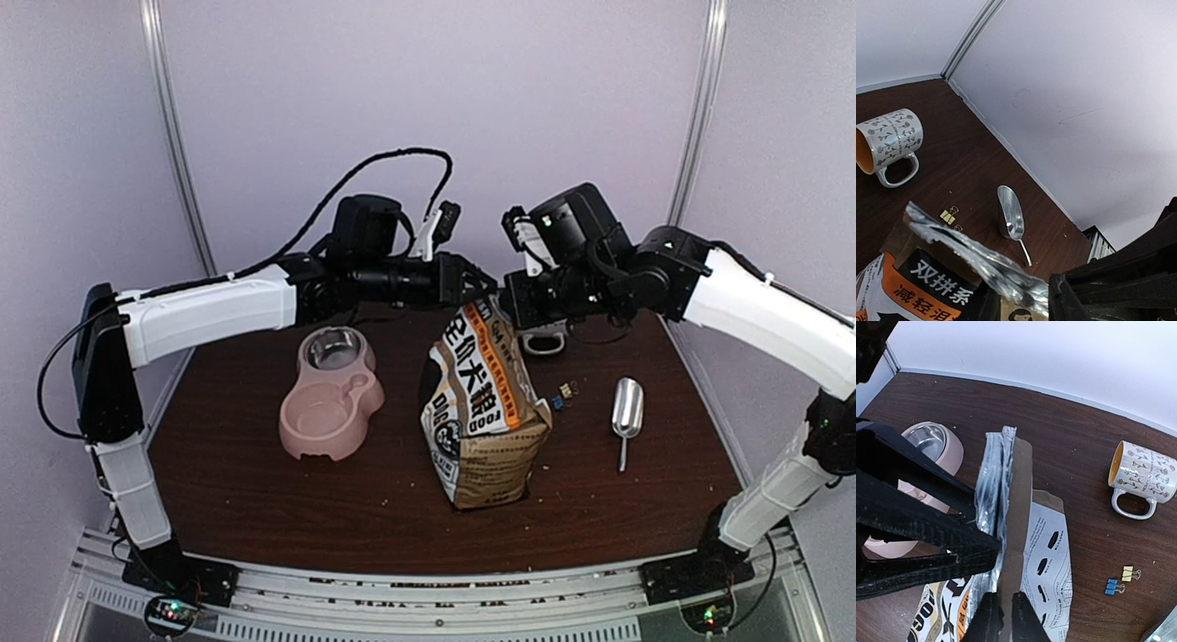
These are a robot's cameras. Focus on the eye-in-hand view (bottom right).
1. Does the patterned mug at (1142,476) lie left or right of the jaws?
right
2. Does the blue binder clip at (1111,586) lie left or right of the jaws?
right
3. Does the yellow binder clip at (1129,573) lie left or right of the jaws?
right
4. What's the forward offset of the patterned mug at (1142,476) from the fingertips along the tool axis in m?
~0.240 metres
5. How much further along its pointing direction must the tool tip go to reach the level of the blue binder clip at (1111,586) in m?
~0.159 metres
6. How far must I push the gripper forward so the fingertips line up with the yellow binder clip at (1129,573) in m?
~0.169 metres
